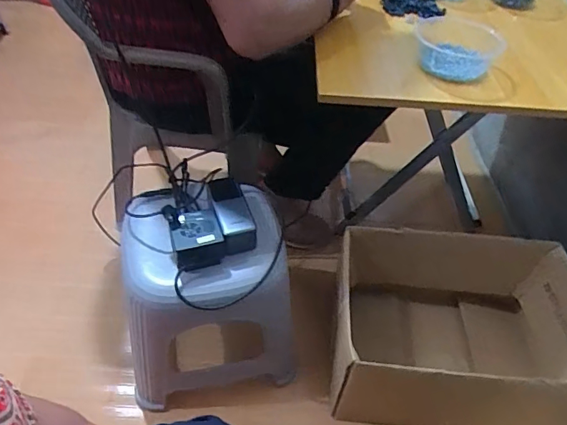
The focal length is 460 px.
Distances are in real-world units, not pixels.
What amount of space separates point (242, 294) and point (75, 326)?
1.471ft

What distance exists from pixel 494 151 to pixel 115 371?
3.749 feet

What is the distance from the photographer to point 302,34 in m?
0.82

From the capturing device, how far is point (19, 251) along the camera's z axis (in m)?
1.01

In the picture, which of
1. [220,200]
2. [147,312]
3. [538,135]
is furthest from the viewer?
[538,135]

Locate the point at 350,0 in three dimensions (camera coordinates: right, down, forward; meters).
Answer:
(0.136, -0.429, 0.929)

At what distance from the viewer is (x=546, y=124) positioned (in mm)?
1177

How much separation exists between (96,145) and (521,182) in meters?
1.23

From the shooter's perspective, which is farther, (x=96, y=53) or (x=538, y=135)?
(x=538, y=135)

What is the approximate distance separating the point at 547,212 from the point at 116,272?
1.19 metres

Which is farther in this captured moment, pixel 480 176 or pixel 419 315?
pixel 480 176

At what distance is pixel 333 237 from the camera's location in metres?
1.11

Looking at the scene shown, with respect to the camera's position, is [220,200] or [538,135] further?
[538,135]

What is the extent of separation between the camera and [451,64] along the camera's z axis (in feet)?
2.53

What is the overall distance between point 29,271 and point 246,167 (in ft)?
1.73

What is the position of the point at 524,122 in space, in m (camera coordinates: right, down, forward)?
(0.630, -0.236, 1.199)

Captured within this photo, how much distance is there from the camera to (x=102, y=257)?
100.6 centimetres

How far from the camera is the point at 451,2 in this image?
100.5cm

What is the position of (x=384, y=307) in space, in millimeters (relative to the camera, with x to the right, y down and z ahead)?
(222, 207, 1003)

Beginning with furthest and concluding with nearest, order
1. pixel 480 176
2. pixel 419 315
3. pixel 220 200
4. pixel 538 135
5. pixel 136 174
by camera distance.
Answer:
pixel 480 176 > pixel 538 135 > pixel 419 315 > pixel 136 174 > pixel 220 200

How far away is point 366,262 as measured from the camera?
92.9cm

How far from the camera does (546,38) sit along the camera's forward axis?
920 mm

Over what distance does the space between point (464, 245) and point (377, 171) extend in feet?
1.55
